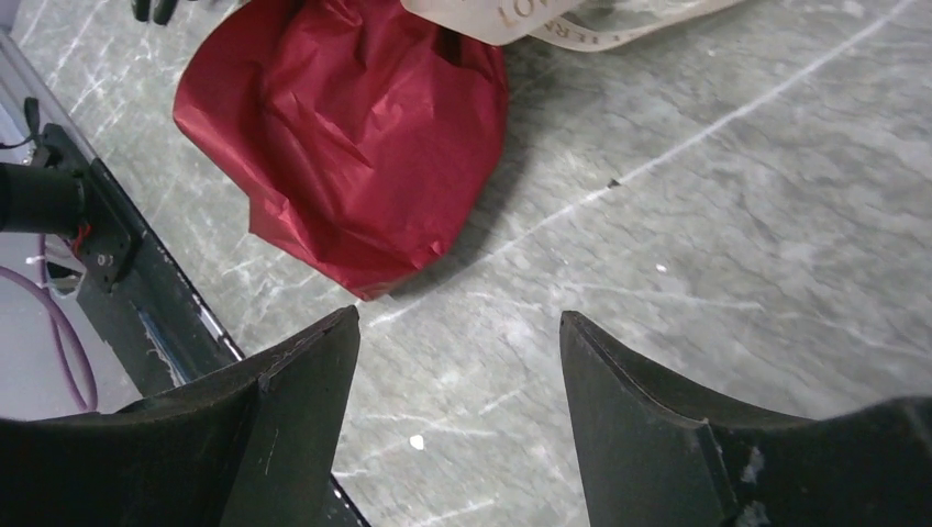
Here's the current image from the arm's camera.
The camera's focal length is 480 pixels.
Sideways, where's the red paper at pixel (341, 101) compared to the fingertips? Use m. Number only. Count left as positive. 0.063
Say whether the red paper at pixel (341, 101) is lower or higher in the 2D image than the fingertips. higher
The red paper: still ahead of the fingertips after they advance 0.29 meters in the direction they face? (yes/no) no
